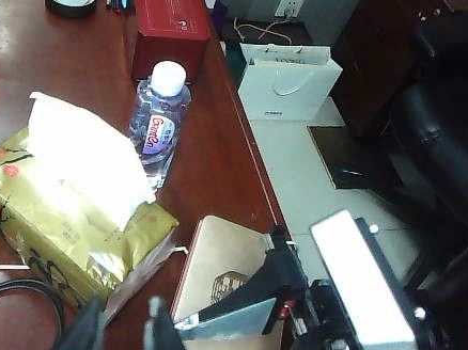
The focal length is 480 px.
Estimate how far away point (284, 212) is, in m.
1.52
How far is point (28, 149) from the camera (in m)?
0.48
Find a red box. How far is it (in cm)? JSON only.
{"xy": [174, 26], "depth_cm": 66.7}
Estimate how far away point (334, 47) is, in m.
1.88
